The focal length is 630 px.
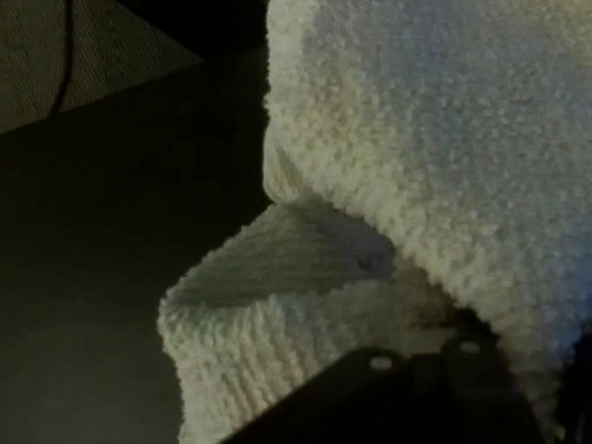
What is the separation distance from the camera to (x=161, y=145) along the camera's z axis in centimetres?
26.8

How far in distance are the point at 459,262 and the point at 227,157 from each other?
14.6 centimetres

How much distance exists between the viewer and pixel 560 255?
0.126m

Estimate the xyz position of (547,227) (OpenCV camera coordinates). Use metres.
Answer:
(0.054, 0.001, 0.129)

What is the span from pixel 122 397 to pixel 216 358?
0.459 ft

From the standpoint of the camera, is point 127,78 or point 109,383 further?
point 127,78

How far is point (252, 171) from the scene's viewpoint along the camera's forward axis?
25.4 centimetres

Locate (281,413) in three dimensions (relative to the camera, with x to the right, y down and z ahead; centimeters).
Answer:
(-0.2, 3.1, 10.2)

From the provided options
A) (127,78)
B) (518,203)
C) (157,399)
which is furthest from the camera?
(127,78)

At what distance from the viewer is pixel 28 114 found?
4.046 ft

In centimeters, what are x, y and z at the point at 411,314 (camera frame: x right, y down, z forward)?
(2.6, 2.1, 14.0)

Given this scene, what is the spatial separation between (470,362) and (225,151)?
166 mm

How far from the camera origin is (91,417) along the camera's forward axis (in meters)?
0.276

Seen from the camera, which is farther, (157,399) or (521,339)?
(157,399)

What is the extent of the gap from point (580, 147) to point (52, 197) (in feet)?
0.737

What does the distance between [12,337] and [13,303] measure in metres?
0.015

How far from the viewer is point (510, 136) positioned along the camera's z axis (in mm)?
140

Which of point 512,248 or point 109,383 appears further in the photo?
point 109,383

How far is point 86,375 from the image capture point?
0.278 metres

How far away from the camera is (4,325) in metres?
0.293

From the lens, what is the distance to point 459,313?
13.5 centimetres

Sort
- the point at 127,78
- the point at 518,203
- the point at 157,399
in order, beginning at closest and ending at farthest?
the point at 518,203
the point at 157,399
the point at 127,78
